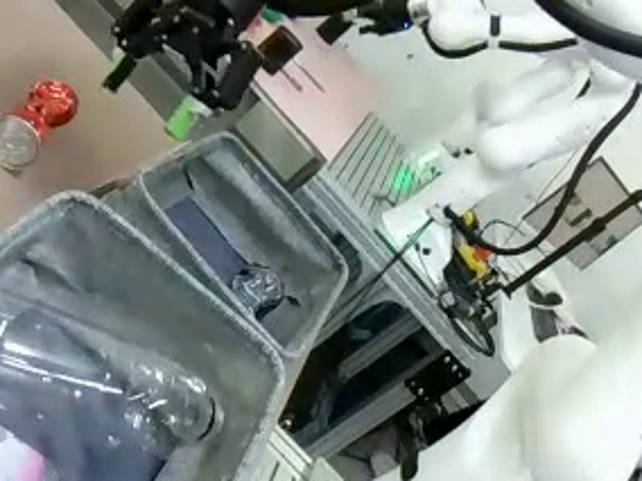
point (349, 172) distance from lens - 6.7 feet
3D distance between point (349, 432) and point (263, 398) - 5.1 feet
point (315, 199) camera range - 6.1 feet
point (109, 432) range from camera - 1.9 feet
